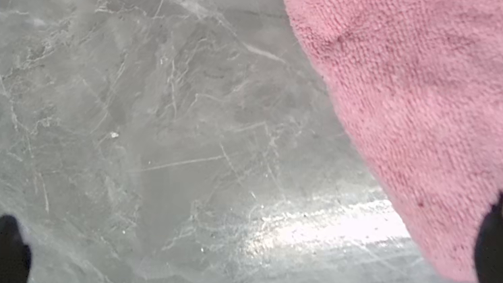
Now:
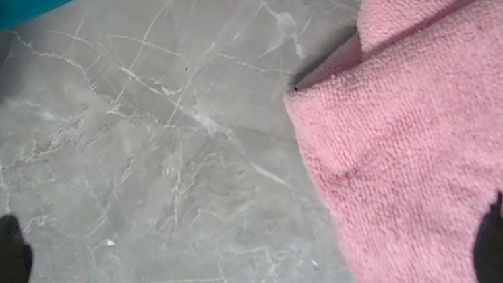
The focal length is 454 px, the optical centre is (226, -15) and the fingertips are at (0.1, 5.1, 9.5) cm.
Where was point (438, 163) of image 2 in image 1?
[434, 15]
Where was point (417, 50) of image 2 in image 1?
out of view
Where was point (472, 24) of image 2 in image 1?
out of view
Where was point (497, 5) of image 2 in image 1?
out of view
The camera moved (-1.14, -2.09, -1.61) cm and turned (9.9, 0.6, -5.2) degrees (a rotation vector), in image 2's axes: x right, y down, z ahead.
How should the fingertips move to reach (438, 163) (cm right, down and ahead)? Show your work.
Same point in image 1: (434, 15)
Lens distortion: small, but non-square pixels can throw off triangulation
Depth by eye ≈ 19.1 cm
Right of the camera ≈ 8.9 cm
Down from the camera ≈ 7.0 cm
Offset = (right, down, depth) - fingertips = (8.9, 7.0, 19.1) - (0.1, 5.1, 9.5) = (8.8, 1.9, 9.6) cm
Between the fingers? no
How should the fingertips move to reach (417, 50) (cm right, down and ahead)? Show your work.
Same point in image 1: out of view, so can't triangulate
Depth by eye ≈ 19.0 cm
Right of the camera ≈ 8.0 cm
Down from the camera ≈ 2.5 cm
Offset = (right, down, depth) - fingertips = (8.0, 2.5, 19.0) - (0.1, 5.1, 9.5) = (7.9, -2.6, 9.5) cm
Between the fingers? no
